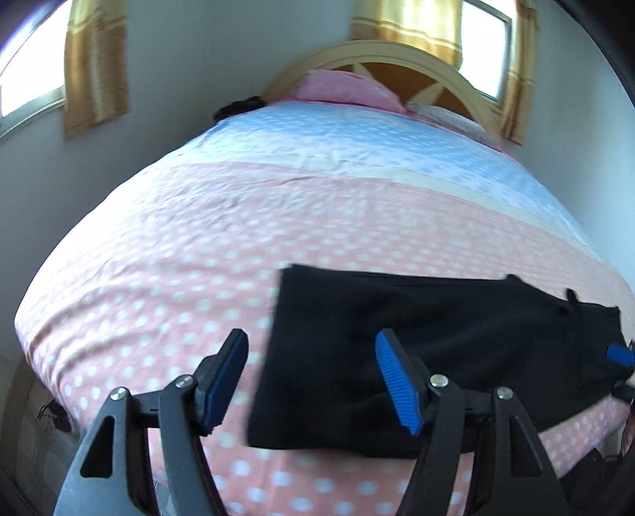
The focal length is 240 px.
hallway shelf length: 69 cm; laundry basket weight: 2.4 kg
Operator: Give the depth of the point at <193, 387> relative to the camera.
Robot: 6.6 cm
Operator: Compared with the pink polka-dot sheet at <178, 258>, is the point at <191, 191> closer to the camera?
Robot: no
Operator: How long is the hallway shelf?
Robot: The hallway shelf is 69 cm long.
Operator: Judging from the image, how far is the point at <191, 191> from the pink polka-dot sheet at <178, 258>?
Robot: 14.0 cm
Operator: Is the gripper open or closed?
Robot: The gripper is open, with a clear gap between its fingers.
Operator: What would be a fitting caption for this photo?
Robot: A robot gripper's view of a neatly covered bed with a dark garment laid on it.
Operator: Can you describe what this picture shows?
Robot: Gripper fingers with blue pads reach toward a bed with a polka-dot cover, a black piece of clothing lying on it, and pillows against a curved headboard between curtained windows.
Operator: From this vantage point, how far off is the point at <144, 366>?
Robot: 13.0 cm
